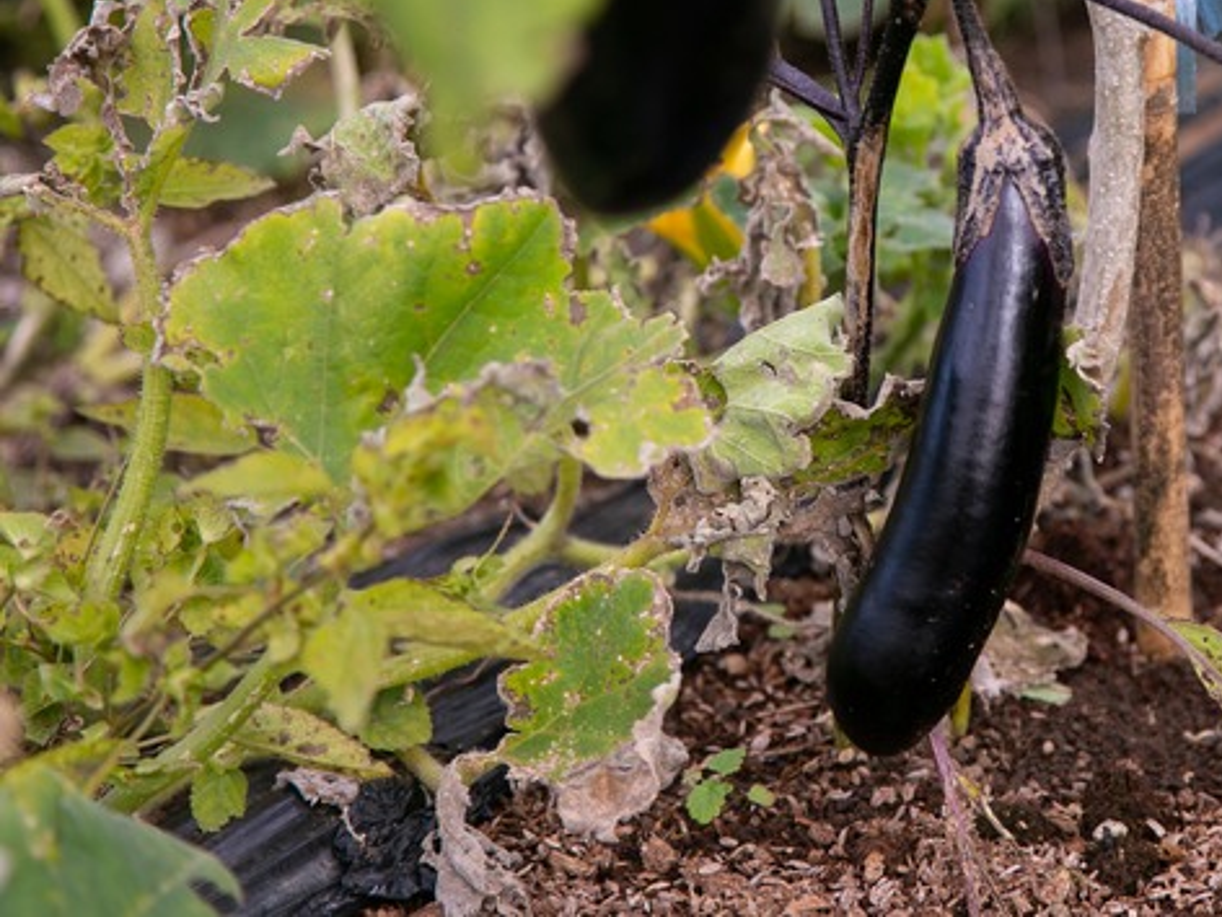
Estimate the camera's range to the wooden stake at (1161, 281). In centimetres, please. Answer in a sentence. Answer: That's 98.7 cm.
Which of the surface at (715, 677) and the surface at (355, 749) is the camera farther from? Answer in a sentence. Answer: The farther one is the surface at (715, 677).
How far apart are the wooden stake at (1161, 281) and the eggplant at (964, 436) in real space, point to point in centimetres? Tell me briefly. Answer: Approximately 14.8 cm.
what is distance of the green stem at (143, 433) to the camera
In centimetres, please. Answer in a sentence. Answer: It's roughly 92.4 cm from the lens.
